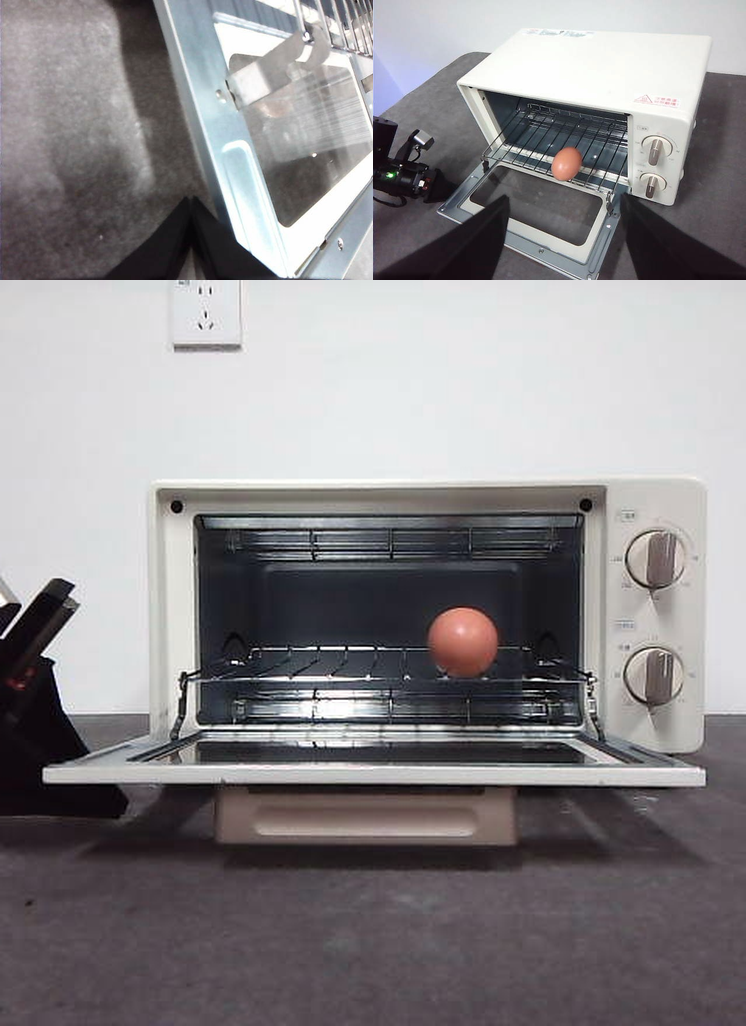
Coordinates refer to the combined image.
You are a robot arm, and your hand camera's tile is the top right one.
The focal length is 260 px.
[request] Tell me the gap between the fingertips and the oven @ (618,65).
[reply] 0.309 m
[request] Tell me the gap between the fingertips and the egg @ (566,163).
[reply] 0.285 m
